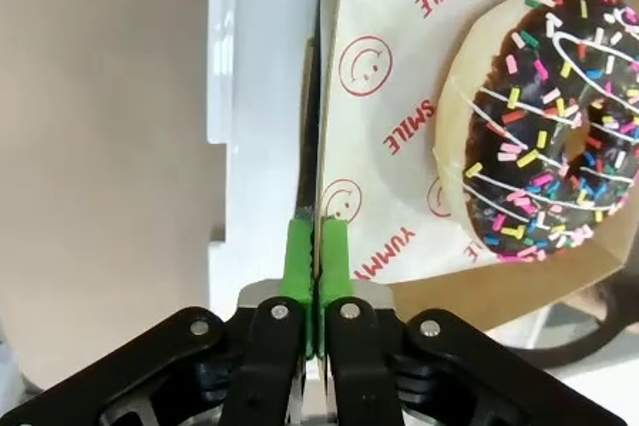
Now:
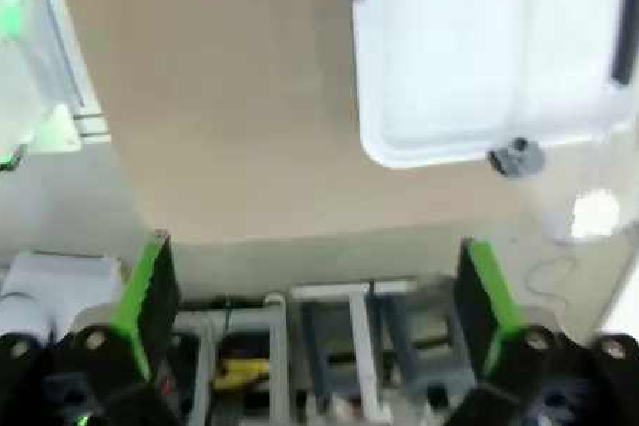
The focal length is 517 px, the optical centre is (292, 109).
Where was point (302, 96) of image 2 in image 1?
[164, 303]
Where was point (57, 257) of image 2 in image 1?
out of view
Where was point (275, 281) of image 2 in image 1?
hidden
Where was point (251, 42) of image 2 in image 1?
[119, 253]
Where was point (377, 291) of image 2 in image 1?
hidden
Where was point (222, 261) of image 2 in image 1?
hidden
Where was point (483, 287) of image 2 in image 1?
on the gripper
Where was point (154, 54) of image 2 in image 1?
[34, 246]
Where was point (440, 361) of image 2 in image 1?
out of view
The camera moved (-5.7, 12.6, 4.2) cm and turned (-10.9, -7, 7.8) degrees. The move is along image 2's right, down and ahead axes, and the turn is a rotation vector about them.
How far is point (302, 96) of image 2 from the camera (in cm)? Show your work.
In image 1: (164, 303)
Lens distortion: too large to triangulate
Estimated depth: about 49.6 cm
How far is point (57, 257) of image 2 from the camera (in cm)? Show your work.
In image 1: out of view, so can't triangulate
Estimated depth: about 192.8 cm
